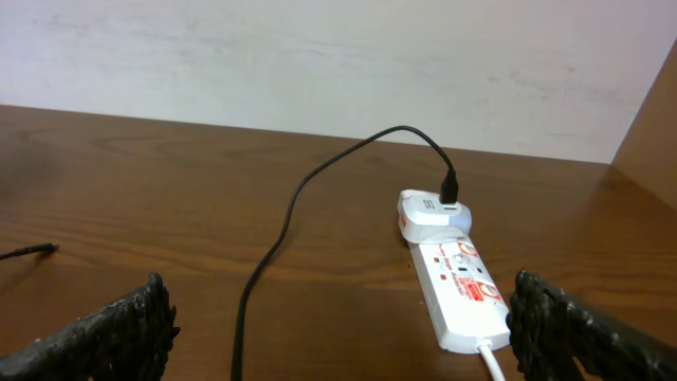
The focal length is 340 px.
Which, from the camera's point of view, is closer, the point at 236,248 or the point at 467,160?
the point at 236,248

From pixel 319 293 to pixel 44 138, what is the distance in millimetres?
511

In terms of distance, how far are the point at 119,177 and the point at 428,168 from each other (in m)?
0.456

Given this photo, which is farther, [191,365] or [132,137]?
[132,137]

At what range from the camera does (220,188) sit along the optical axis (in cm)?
45.0

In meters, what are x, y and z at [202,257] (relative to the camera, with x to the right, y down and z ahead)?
(-0.132, 0.068, 0.341)

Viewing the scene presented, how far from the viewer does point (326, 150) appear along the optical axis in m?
0.583

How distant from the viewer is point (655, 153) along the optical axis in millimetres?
573

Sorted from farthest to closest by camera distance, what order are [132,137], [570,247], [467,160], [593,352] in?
[467,160] → [132,137] → [570,247] → [593,352]

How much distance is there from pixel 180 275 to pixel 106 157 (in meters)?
0.287

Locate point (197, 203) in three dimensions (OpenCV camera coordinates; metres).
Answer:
(-0.168, 0.018, 0.417)

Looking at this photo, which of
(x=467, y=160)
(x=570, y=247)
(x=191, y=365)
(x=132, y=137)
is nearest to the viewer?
(x=191, y=365)

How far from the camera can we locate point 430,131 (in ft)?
2.066

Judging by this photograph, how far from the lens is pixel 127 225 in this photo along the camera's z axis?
1.213ft

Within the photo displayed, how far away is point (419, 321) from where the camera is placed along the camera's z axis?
0.992 feet

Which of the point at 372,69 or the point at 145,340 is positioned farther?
the point at 372,69

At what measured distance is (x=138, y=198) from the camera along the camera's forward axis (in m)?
0.415

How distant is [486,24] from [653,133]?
1.136 ft

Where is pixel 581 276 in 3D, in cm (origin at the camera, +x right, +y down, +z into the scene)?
(27.0, 9.6, 37.4)

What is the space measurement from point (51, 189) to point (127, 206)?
0.343 feet

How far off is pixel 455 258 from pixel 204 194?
307 mm

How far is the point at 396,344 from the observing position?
0.279 meters

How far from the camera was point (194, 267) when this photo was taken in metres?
0.330
